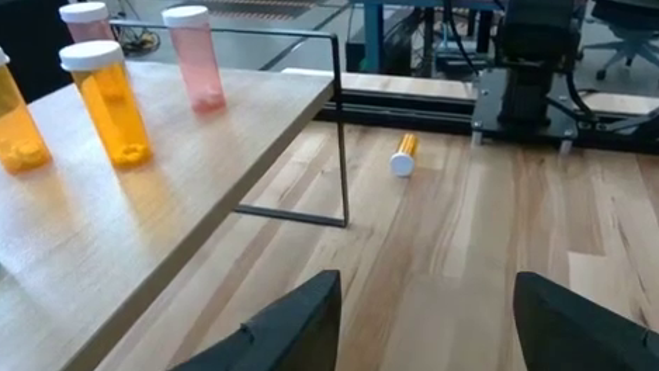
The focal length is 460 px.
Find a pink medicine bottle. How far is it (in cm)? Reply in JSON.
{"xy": [187, 23], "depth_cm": 27.7}
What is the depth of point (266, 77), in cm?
35.3
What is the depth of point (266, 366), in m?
0.062
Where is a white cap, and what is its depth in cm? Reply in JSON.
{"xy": [87, 11], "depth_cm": 28.8}
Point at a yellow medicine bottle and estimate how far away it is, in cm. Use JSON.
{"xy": [90, 58], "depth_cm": 21.4}
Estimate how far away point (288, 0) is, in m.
4.535
